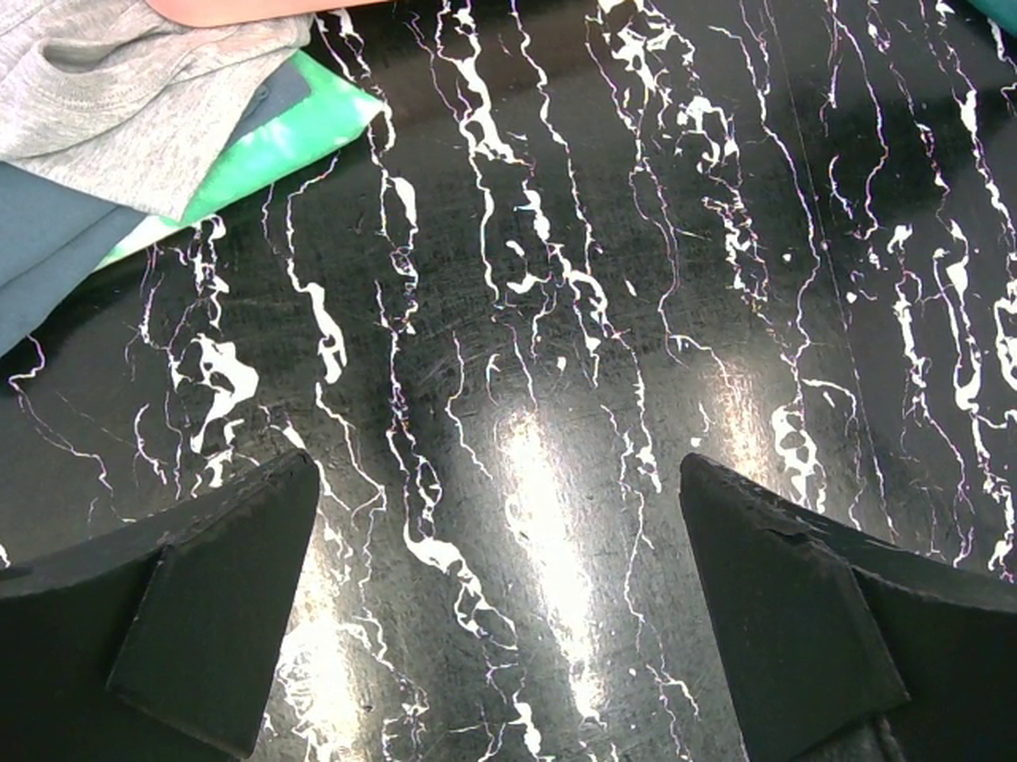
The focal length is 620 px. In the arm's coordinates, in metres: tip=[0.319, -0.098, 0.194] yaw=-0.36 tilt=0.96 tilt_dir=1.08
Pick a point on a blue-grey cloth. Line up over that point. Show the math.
Blue-grey cloth: at (58, 230)
Spot straight below the gripper: (441, 449)
Offset right in the image ≈ -0.171 m
Offset up in the image ≈ 0.094 m
Image right, in the arm's axes = (cos(yaw), sin(yaw)) = (cos(-0.36), sin(-0.36)) = (0.936, -0.352)
Image up, in the arm's axes = (-sin(yaw), cos(yaw)) = (0.352, 0.936)
Move = offset right * image right + offset up * image up = -0.171 * (0.936, -0.352) + 0.094 * (0.352, 0.936) = (-0.127, 0.148) m
Goal = tip + move = (0.319, -0.098) + (-0.127, 0.148) = (0.192, 0.050) m
Distance to move = sqrt((-0.127)^2 + 0.148^2) = 0.195 m
Lined up before the move (within 0.02 m)? 0.195 >= 0.02, so no
